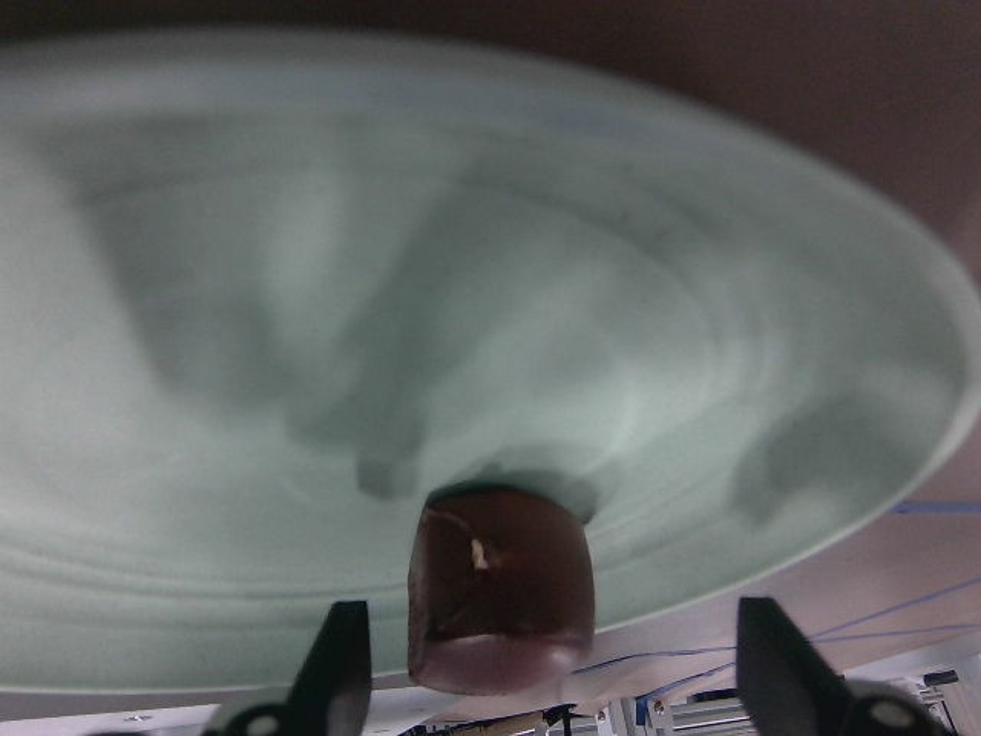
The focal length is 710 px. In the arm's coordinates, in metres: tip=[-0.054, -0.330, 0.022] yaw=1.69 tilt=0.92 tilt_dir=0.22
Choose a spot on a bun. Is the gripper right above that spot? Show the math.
Bun: at (498, 592)
Where the gripper would land: (549, 625)
Error right in the picture ≈ -0.011 m
Error up in the picture ≈ 0.026 m
Picture right, in the arm's axes = (cos(yaw), sin(yaw)) = (cos(1.69), sin(1.69)) = (-0.119, 0.993)
Picture up, in the arm's axes = (-sin(yaw), cos(yaw)) = (-0.993, -0.119)
Move = error right · picture right + error up · picture up = -0.011 · (-0.119, 0.993) + 0.026 · (-0.993, -0.119) = (-0.025, -0.014) m
Goal = tip + move = (-0.054, -0.330) + (-0.025, -0.014) = (-0.079, -0.344) m
Length of the move = √((-0.025)² + (-0.014)²) = 0.029 m
Lined up (within 0.02 m)? 0.029 ≥ 0.02, so no
